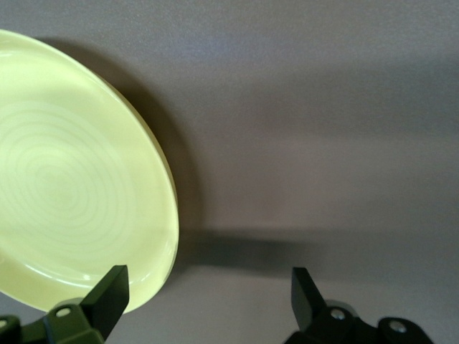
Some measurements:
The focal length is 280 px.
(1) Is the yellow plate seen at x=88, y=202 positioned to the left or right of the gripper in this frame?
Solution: left
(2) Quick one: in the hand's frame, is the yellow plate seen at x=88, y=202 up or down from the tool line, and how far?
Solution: up by 4.0 cm
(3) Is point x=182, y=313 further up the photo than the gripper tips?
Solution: no
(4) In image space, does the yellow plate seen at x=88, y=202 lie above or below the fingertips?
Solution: above
